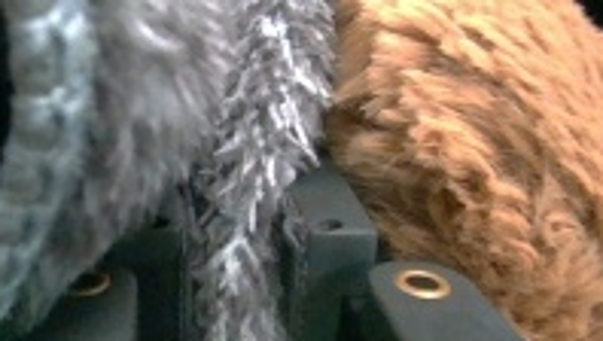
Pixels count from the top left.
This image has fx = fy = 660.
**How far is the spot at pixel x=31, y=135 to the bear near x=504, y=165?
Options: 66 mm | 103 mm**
66 mm

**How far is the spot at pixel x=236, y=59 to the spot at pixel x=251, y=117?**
9 mm

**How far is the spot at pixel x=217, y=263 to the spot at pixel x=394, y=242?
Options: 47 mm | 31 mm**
31 mm

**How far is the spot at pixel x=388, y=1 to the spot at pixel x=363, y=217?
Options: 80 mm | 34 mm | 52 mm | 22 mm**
34 mm

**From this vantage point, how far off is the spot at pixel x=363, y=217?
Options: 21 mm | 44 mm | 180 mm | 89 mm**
89 mm

